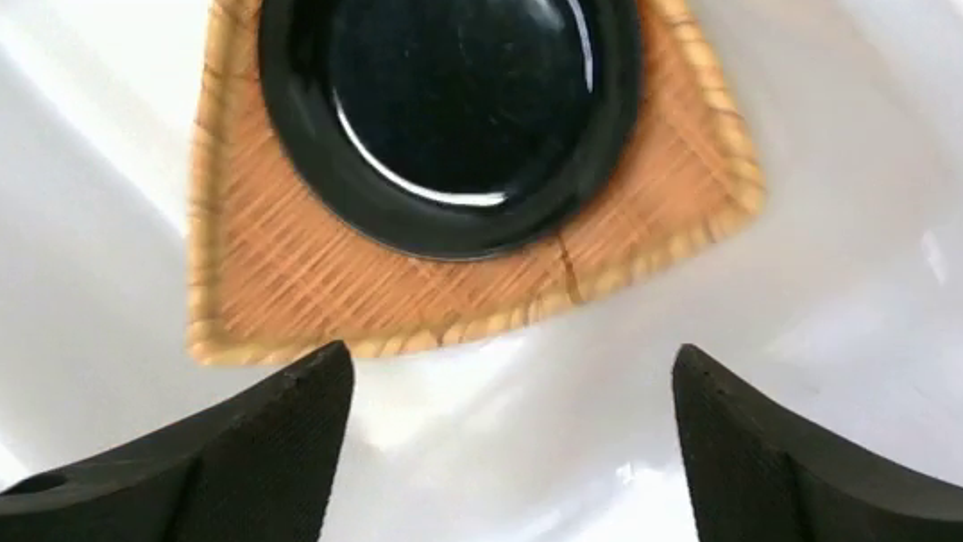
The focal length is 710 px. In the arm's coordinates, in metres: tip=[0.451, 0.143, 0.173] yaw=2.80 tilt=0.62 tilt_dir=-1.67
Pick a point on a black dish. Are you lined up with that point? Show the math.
Black dish: pixel (453, 40)
Where the gripper would land, going straight down: (583, 229)
Gap right in the image ≈ -0.050 m
Gap up in the image ≈ 0.070 m
Image right, in the arm's axes = (cos(yaw), sin(yaw)) = (cos(2.80), sin(2.80)) = (-0.942, 0.335)
Image up, in the arm's axes = (-sin(yaw), cos(yaw)) = (-0.335, -0.942)
Move = gap right × image right + gap up × image up = -0.050 × (-0.942, 0.335) + 0.070 × (-0.335, -0.942) = (0.024, -0.083) m
Target = tip + move = (0.451, 0.143) + (0.024, -0.083) = (0.475, 0.060) m
Distance to move = √(0.024² + (-0.083)²) = 0.086 m
Lined up (within 0.02 m)? 0.086 ≥ 0.02, so no
